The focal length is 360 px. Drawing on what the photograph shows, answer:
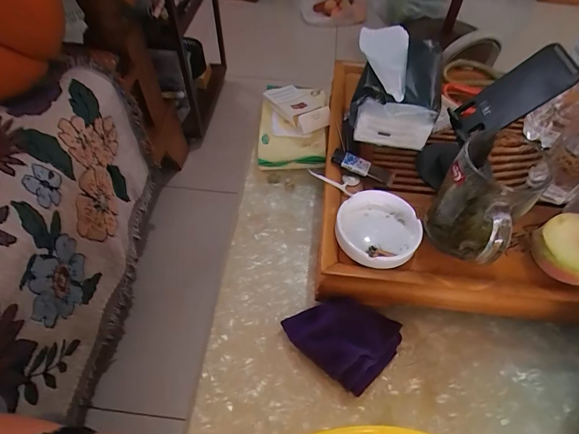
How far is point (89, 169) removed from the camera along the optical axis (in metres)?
0.63

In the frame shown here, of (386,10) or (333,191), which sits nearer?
(333,191)

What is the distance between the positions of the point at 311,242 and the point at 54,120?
501 mm

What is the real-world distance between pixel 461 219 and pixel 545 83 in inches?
6.17

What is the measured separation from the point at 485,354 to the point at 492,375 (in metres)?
0.02

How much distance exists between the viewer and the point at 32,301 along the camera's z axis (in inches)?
21.06

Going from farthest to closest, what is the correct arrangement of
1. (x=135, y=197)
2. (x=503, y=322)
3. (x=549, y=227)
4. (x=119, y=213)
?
(x=135, y=197), (x=119, y=213), (x=503, y=322), (x=549, y=227)

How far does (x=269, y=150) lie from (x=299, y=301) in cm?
22.4

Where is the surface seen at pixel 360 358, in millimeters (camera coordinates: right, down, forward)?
(70, 139, 348)

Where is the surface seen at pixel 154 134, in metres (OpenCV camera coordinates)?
(-0.336, -0.205, 0.884)

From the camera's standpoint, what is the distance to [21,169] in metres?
0.55

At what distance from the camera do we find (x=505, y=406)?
1.178 feet

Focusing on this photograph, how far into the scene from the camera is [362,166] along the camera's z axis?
434 mm

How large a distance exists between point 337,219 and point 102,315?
0.56 meters

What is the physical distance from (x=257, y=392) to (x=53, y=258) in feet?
1.36

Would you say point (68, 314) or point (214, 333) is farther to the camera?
point (68, 314)

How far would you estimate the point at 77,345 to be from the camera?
2.119 ft

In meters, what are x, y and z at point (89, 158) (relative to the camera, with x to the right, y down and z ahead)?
(-0.353, -0.103, 0.626)

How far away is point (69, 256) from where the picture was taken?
61.0 cm

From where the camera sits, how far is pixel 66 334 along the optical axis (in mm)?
614

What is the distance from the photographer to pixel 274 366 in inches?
14.92

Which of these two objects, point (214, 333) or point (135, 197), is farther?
point (135, 197)

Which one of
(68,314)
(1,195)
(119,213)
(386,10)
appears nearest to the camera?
(1,195)
